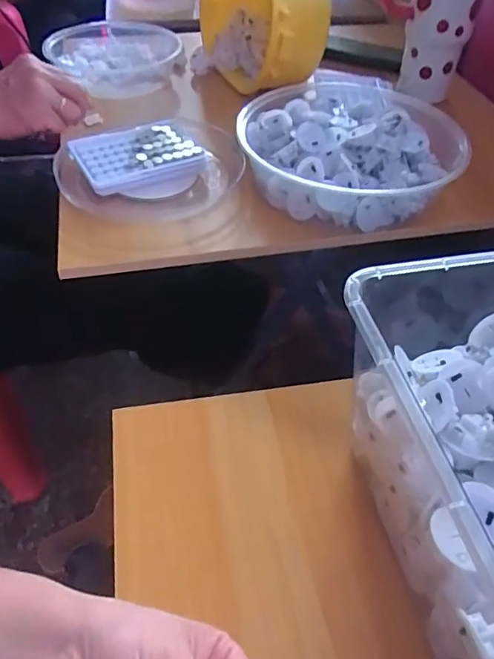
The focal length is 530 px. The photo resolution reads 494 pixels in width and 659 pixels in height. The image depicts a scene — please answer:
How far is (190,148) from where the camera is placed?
1.967 ft

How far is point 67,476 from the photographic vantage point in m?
0.888

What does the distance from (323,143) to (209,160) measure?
130mm

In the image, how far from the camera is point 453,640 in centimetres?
28.5

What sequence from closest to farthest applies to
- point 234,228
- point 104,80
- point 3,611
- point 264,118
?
point 3,611, point 234,228, point 264,118, point 104,80

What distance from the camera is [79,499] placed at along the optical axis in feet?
2.908

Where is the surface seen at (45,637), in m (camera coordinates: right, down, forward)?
(-0.093, 0.143, 0.245)

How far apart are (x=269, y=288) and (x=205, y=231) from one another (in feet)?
1.165

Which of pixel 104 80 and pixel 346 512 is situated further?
pixel 104 80

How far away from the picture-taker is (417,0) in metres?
0.796

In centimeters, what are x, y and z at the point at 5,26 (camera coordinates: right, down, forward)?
(-57.1, -71.7, 125.0)

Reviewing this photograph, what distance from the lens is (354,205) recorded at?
21.13 inches

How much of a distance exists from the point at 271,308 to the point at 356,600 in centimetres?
59.5

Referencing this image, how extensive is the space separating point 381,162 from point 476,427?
14.30 inches

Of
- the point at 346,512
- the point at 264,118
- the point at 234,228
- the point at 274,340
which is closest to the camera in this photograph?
the point at 346,512

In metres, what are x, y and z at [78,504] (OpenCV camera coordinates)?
(-0.280, 0.291, 0.881)

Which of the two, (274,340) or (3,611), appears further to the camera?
(274,340)

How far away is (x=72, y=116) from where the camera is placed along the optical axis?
620mm

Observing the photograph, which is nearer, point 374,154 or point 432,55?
point 374,154

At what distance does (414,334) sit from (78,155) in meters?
0.412

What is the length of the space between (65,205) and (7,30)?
1018 millimetres

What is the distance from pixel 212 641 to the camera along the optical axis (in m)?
0.263

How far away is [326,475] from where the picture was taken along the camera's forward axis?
38.4 cm
